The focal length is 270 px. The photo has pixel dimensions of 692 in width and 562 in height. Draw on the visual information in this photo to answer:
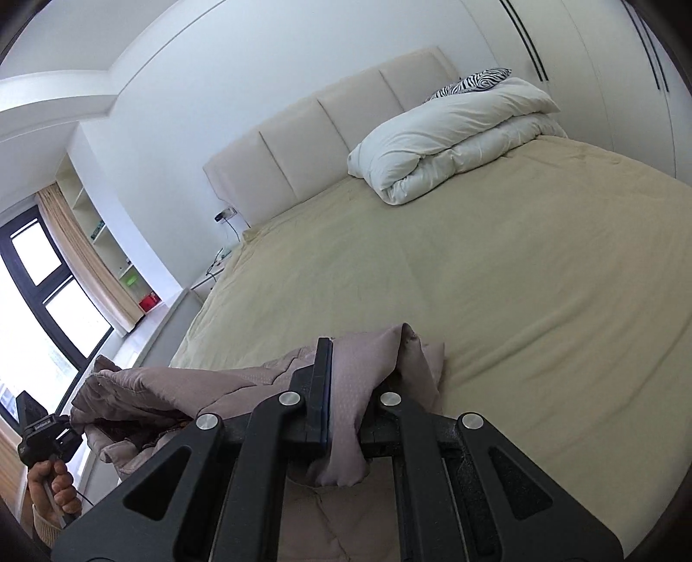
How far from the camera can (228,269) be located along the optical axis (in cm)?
137.9

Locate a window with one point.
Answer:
[39,294]

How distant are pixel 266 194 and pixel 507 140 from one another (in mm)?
1399

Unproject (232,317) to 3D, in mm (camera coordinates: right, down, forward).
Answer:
(-358, 134, 857)

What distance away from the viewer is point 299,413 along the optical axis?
77mm

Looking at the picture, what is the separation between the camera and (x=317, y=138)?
1.435 m

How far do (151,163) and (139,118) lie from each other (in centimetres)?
41.9

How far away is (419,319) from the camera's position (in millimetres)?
450

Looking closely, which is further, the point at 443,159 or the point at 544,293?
the point at 443,159

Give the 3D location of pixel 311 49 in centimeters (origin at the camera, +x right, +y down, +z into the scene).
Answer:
(-16.8, -144.8, 123.2)

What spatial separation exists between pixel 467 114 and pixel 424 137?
190mm

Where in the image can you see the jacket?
(182, 385)

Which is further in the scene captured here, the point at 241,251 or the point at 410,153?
the point at 241,251

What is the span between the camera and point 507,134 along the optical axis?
695mm

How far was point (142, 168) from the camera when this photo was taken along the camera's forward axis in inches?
61.65

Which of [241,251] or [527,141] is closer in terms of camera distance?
[527,141]

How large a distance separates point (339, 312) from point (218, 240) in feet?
5.575

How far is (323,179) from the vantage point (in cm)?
155.1

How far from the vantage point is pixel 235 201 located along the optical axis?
5.440ft
